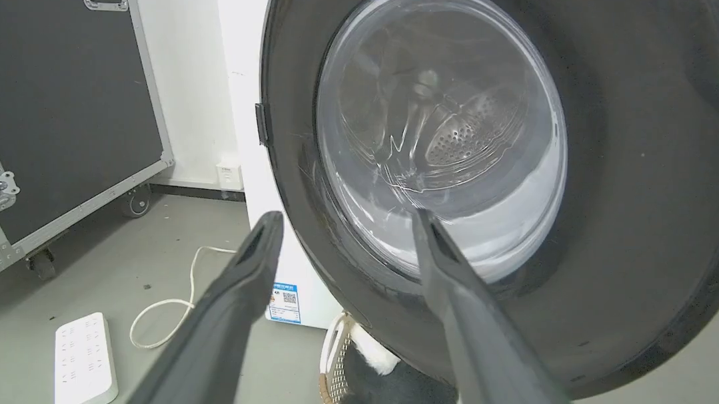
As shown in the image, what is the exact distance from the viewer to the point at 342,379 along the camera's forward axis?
22.04 inches

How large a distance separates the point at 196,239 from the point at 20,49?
64.3cm

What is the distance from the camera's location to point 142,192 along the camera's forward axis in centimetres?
118.2

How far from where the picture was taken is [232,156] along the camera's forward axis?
3.914 ft

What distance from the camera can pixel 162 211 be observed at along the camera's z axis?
1210 millimetres

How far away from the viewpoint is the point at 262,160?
52.1 cm

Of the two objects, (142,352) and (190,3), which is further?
(190,3)

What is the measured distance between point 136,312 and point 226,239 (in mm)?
332

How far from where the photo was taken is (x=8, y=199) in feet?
2.264

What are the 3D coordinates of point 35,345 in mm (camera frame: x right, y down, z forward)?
(-721, 321, 680)

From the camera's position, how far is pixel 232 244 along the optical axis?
1018 millimetres

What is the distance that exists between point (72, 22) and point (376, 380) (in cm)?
112.0

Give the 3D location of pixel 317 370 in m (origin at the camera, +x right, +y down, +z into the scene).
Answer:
(-0.083, 0.330, 0.632)

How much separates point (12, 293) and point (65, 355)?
39.6 cm

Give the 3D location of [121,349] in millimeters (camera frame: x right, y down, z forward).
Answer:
(-512, 319, 677)

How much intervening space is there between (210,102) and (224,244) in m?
0.501

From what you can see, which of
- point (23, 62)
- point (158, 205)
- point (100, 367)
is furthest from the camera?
point (158, 205)

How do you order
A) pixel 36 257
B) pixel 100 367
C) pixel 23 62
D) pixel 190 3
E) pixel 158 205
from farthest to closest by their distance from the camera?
pixel 158 205 → pixel 190 3 → pixel 36 257 → pixel 23 62 → pixel 100 367

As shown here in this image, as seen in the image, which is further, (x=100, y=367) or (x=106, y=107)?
(x=106, y=107)

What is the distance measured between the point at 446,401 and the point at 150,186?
4.429ft

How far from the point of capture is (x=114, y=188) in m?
0.993

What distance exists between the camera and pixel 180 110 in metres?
1.150

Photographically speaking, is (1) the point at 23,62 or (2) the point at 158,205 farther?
(2) the point at 158,205
